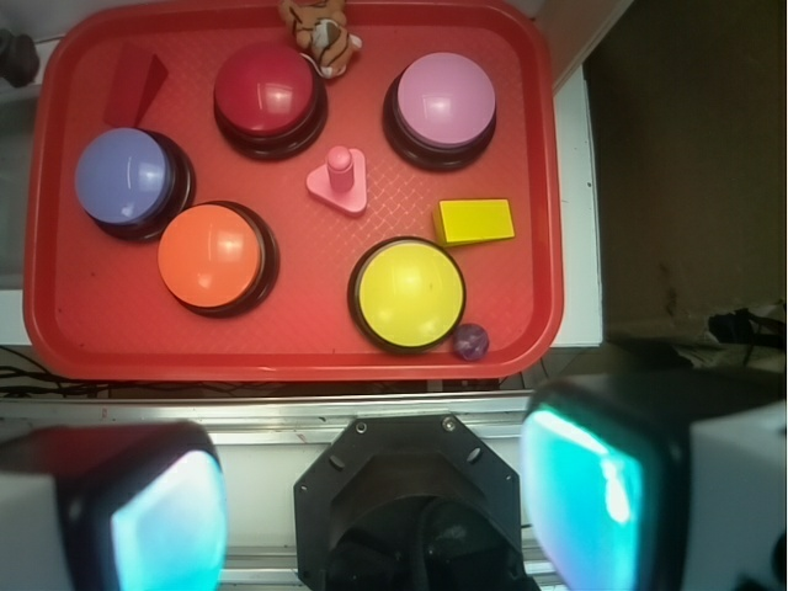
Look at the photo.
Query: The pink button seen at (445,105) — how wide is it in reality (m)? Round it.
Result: The pink button seen at (445,105): about 0.07 m.
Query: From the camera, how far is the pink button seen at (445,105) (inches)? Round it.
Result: Somewhere near 11 in.
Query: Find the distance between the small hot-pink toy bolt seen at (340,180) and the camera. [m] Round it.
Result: Looks like 0.27 m.
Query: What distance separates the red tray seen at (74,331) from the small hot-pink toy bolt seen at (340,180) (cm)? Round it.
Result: About 23 cm apart.
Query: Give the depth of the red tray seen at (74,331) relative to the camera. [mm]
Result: 296 mm from the camera.
